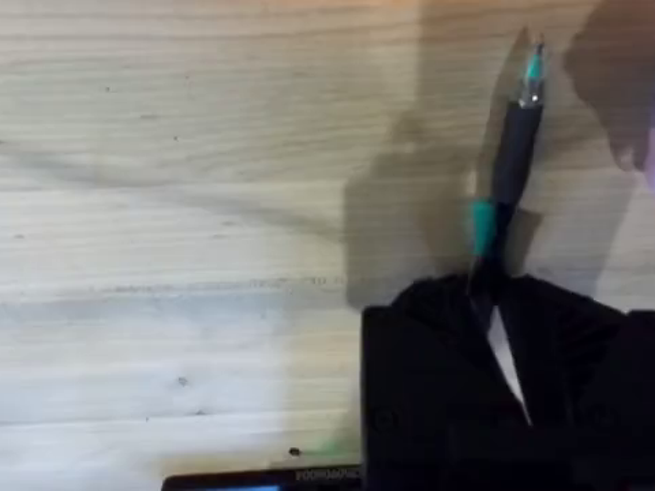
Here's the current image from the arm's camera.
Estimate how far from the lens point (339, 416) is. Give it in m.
0.263 m from the camera.
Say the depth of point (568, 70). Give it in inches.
Depth: 5.9 in.
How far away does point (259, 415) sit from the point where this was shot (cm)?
Maybe 26.2 cm.
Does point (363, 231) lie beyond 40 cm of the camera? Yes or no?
no
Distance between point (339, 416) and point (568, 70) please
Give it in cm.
The distance is about 19.7 cm.
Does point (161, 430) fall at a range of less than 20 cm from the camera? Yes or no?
no
